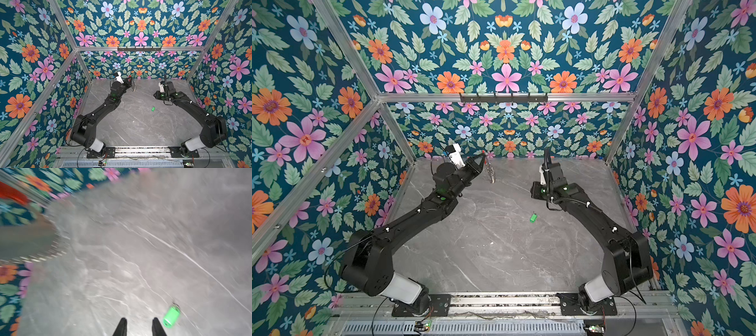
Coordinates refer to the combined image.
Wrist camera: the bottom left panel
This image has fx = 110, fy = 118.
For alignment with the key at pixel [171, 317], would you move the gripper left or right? right
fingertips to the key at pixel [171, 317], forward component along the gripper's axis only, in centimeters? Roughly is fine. 10
